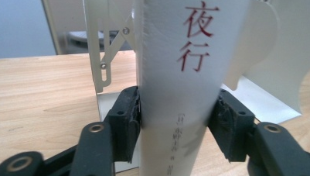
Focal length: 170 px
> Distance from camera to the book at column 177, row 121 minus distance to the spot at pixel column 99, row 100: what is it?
Something like -17.8 centimeters.
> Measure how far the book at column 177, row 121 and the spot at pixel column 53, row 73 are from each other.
Close to 29.9 centimeters.
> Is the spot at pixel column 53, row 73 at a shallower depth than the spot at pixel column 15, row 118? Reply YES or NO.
NO
